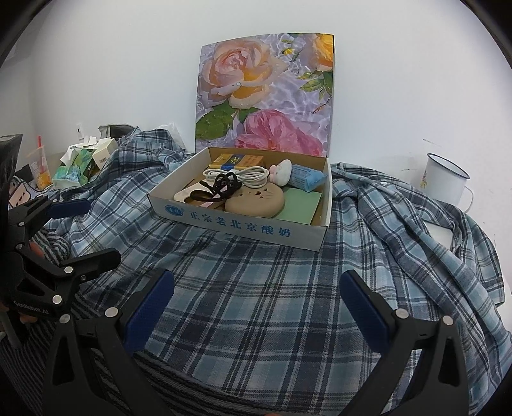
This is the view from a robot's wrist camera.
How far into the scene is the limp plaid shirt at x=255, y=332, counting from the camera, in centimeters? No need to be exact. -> 14cm.
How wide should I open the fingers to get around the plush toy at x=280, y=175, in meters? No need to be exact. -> Probably around 0.03m.
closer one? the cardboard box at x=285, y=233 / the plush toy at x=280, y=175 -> the cardboard box
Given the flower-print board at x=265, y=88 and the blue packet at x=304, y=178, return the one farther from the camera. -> the flower-print board
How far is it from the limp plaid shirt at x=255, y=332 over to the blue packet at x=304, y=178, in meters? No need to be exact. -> roughly 0.21m
